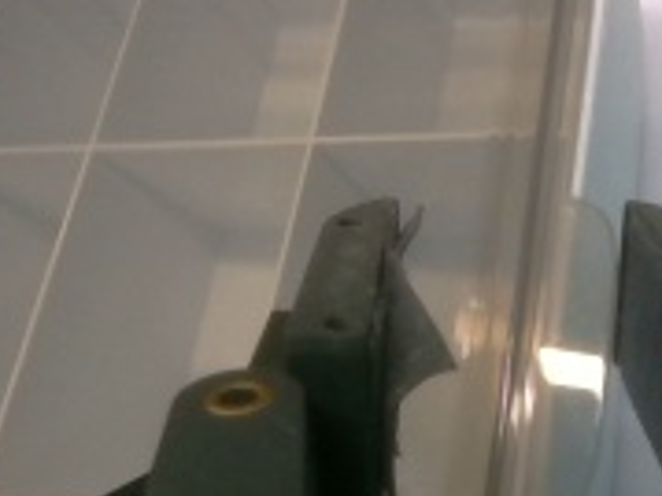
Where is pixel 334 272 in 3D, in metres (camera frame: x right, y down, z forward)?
(0.001, 0.002, 0.085)

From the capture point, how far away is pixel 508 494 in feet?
0.34

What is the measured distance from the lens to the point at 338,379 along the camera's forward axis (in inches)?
2.90

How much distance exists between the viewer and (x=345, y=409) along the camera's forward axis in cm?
7.4

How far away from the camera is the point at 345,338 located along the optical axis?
0.07 metres

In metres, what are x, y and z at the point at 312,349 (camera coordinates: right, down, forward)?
(-0.001, 0.009, 0.074)

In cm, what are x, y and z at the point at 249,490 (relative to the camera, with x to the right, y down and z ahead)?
(-0.6, 1.8, 6.1)

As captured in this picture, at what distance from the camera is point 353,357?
0.07m

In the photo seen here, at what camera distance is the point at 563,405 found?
0.10m

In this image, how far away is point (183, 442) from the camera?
66 mm

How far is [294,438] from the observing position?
0.215 feet

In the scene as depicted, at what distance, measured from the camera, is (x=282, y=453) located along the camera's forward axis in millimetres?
64
